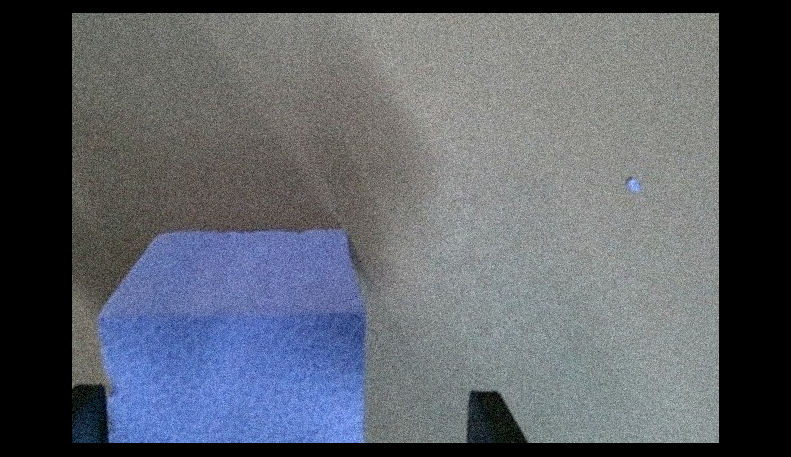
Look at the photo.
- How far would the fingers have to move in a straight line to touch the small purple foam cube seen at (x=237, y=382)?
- 3.4 cm.
